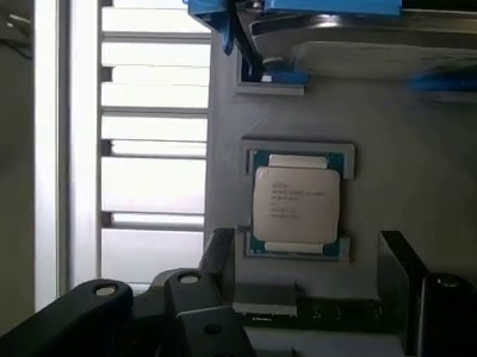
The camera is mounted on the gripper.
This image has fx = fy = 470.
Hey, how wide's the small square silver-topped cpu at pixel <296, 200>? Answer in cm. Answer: That'd be about 4.2 cm.
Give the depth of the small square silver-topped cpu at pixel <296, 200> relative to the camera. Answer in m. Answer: Roughly 0.232 m.
